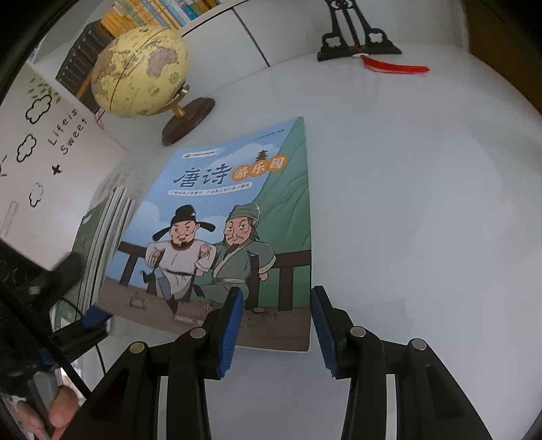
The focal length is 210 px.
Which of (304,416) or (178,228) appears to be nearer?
(304,416)

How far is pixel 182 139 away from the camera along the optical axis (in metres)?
0.321

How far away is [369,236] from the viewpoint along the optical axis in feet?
0.409

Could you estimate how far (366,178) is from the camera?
5.56 inches

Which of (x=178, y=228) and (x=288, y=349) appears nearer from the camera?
(x=288, y=349)

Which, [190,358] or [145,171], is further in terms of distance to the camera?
[145,171]

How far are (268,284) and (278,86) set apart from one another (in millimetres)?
302

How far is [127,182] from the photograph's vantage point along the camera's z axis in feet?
1.259

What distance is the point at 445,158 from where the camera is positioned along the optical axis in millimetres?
117

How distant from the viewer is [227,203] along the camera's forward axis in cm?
17.5

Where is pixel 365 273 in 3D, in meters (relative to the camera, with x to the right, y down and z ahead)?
(0.056, 0.021, 0.117)

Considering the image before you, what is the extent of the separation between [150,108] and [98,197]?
469 millimetres

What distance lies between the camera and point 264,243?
0.482 ft

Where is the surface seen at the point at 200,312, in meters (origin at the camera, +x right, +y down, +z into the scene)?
(-0.050, 0.050, 0.130)

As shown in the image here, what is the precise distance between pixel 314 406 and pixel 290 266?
93 millimetres

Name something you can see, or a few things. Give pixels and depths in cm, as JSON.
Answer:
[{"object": "blue picture book", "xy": [220, 230], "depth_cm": 16.3}]

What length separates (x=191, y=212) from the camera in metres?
0.180

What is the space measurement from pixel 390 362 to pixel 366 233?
0.085 meters
